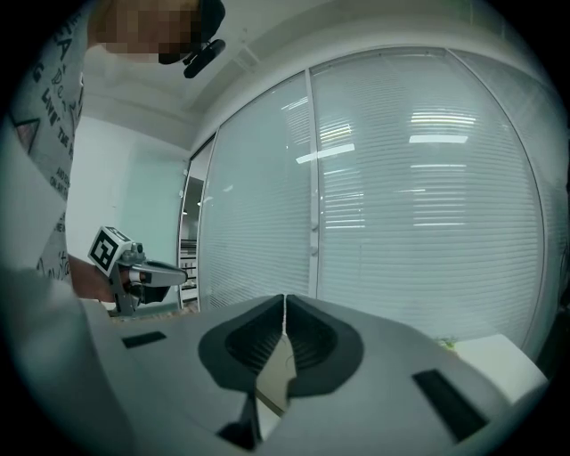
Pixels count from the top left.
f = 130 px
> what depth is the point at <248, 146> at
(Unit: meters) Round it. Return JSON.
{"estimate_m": 0.9}
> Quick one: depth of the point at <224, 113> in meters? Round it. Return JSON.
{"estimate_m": 1.2}
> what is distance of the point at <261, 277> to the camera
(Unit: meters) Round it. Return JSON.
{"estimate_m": 0.7}
